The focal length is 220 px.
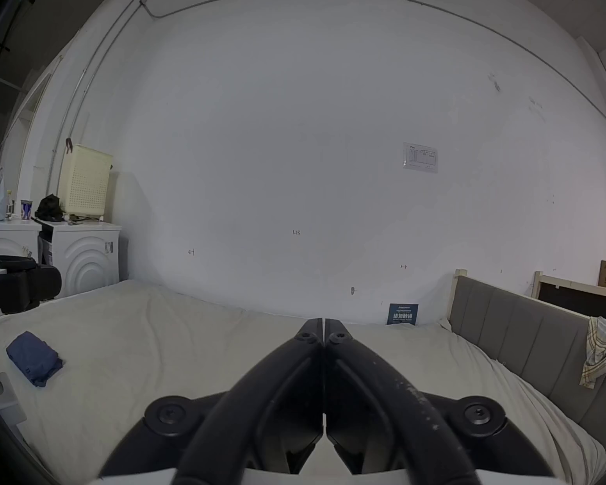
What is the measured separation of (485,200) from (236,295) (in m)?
1.634

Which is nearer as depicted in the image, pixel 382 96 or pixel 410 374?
pixel 410 374

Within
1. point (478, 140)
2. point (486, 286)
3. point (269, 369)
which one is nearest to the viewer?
point (269, 369)

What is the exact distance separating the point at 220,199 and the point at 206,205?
0.103 m

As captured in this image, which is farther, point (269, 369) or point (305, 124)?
point (305, 124)

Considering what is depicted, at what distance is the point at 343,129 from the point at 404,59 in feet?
2.417

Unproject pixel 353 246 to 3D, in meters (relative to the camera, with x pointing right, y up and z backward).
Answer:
(0.266, -0.026, -1.157)

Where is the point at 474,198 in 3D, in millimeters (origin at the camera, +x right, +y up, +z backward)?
(1040, 253, -1056)

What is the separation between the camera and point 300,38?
3.603ft

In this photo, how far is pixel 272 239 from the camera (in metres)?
1.203

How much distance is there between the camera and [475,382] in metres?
0.486

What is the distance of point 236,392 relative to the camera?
0.057 metres

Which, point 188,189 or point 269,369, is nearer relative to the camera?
point 269,369

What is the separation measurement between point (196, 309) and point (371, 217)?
1.033 metres

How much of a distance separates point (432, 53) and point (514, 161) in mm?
994

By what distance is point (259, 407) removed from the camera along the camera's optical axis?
5.1 centimetres

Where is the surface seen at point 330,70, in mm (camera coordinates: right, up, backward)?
(145, 1076, -1103)

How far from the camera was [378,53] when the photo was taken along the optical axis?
1.053 meters

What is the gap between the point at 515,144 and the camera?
973 mm

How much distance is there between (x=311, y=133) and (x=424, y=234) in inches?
33.81

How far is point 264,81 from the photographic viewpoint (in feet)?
3.790

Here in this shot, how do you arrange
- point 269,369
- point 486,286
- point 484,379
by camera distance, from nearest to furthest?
point 269,369 < point 484,379 < point 486,286

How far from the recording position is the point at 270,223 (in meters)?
1.201
